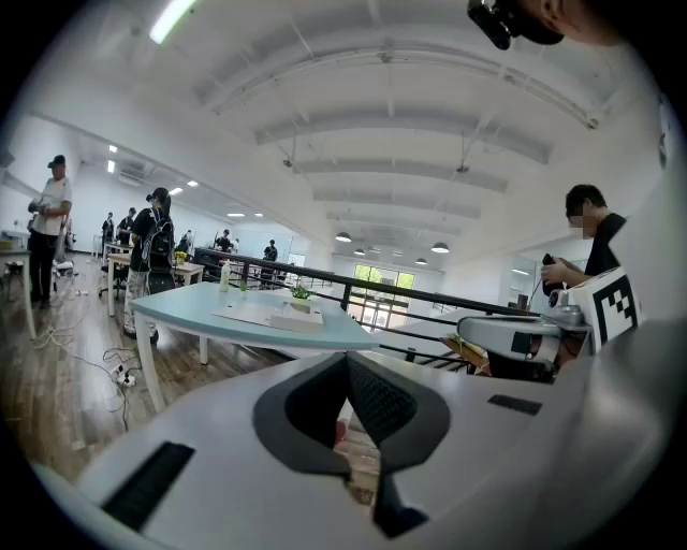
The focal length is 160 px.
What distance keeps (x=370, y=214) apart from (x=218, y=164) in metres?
5.047

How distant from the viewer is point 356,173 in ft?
13.139

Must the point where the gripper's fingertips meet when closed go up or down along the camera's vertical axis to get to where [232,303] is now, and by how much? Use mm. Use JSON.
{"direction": "down", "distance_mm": 109}

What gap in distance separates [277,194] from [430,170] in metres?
3.927

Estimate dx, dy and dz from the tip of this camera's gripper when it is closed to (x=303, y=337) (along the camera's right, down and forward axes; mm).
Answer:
(-182, 208, 536)

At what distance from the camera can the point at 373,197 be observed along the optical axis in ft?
16.440

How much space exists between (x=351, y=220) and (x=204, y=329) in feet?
21.056

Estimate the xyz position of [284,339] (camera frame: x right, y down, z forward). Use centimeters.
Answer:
(-24.2, 26.2, 61.2)

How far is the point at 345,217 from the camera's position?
247.60 inches

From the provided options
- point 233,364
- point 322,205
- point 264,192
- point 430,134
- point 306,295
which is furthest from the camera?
point 322,205

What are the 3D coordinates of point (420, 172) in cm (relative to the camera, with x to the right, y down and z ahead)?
(177.3, -242.8, 323.1)

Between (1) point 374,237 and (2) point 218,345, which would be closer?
(2) point 218,345

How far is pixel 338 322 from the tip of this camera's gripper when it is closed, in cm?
89.6

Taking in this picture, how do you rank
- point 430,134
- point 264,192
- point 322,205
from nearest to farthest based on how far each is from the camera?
point 430,134, point 264,192, point 322,205

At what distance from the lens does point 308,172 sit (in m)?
3.925

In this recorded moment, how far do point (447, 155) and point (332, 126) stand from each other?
2.383 metres

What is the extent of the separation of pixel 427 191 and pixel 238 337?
520.8 cm

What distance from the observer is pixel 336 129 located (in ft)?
7.520

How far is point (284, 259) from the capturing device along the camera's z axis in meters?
5.689

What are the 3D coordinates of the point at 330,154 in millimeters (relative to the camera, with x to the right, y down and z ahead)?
(-351, -2948, 3384)

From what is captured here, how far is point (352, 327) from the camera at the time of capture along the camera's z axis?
0.939 meters

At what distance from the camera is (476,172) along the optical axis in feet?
8.971

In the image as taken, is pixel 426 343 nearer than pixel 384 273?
Yes

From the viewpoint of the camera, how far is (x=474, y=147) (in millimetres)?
2125

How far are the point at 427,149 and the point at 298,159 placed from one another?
3.136 m

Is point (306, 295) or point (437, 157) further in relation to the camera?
point (437, 157)

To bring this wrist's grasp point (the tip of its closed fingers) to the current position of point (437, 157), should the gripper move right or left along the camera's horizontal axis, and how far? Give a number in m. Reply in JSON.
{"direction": "right", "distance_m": 1.986}
